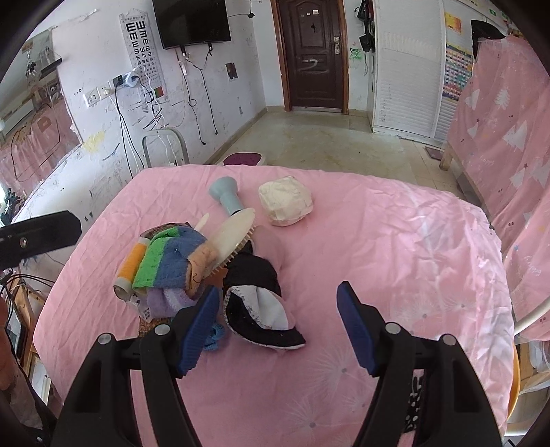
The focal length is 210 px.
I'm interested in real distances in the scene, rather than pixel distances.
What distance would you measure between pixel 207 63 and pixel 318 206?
6.233 ft

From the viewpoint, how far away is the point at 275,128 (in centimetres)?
221.5

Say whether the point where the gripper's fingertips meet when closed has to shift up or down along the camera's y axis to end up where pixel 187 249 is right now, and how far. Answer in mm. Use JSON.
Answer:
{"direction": "up", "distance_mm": 27}

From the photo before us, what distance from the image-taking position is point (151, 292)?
0.374 ft

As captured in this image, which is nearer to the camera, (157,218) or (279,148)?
(157,218)

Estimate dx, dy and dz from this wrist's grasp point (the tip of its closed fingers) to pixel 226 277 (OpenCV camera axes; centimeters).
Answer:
(-3.3, -0.8, 0.5)

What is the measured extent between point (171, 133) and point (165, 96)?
87.4 cm

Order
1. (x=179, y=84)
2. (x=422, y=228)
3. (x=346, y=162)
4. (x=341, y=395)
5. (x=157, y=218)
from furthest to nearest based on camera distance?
(x=346, y=162), (x=179, y=84), (x=157, y=218), (x=422, y=228), (x=341, y=395)

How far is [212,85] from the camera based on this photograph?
4.827ft

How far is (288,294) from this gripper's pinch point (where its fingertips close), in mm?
31

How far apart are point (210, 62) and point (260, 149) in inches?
39.29

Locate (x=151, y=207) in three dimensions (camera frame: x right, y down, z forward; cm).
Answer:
(-17.2, -3.7, 25.5)

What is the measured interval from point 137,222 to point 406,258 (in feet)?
1.029

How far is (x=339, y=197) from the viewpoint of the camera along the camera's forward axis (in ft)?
0.710

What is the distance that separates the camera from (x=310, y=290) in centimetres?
15.6

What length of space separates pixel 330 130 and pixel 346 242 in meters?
2.267

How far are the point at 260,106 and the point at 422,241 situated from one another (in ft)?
9.635

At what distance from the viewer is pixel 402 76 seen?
54.64 inches

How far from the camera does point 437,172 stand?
1452 millimetres

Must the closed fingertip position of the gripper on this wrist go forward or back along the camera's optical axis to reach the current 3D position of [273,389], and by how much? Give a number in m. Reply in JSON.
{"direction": "back", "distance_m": 0.019}

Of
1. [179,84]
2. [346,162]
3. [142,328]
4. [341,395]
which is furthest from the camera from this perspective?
[346,162]

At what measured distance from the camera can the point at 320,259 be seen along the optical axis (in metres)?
0.174

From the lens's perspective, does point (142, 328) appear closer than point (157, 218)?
Yes

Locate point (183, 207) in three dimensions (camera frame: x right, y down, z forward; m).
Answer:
(-0.115, -0.033, 0.244)

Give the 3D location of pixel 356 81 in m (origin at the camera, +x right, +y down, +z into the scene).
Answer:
(1.037, -1.964, 2.033)

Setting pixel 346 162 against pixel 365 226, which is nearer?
pixel 365 226

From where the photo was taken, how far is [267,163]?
1712mm
